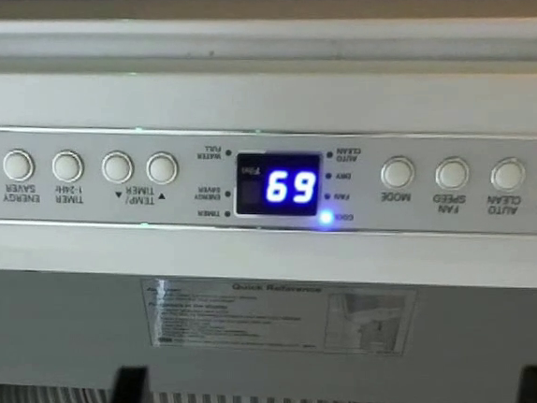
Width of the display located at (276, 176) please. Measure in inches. 1.6 inches.
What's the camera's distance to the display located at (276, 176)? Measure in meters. 0.337 meters.
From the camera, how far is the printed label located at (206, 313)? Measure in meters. 0.403 meters.
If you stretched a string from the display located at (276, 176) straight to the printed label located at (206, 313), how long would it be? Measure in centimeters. 10.1 centimeters.
